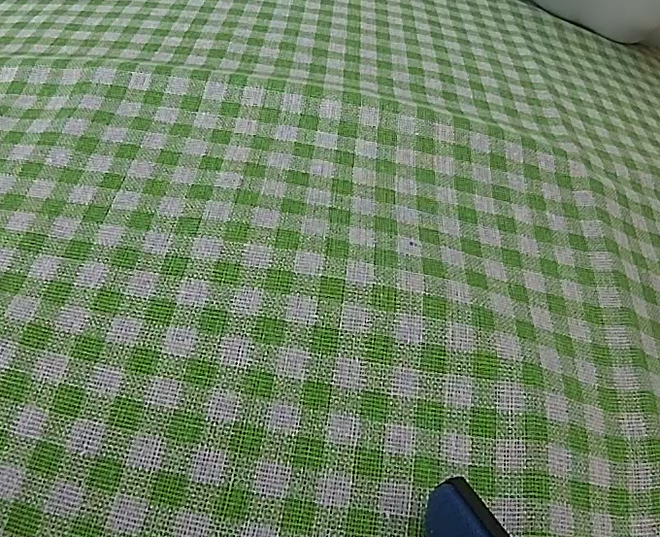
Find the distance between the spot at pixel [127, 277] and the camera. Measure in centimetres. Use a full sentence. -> The spot at pixel [127, 277] sits 14.3 centimetres from the camera.
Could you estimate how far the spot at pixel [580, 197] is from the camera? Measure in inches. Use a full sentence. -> Relative to the camera, the spot at pixel [580, 197] sits at a depth of 8.0 inches.
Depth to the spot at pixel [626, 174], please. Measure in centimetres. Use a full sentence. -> The spot at pixel [626, 174] appears at a camera distance of 22.5 centimetres.
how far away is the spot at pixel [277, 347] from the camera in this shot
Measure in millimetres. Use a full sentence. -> The depth of the spot at pixel [277, 347] is 138 millimetres.
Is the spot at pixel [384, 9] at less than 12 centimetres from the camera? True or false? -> false
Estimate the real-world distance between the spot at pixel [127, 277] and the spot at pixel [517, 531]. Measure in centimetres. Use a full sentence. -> The distance of the spot at pixel [127, 277] from the spot at pixel [517, 531] is about 11.1 centimetres.
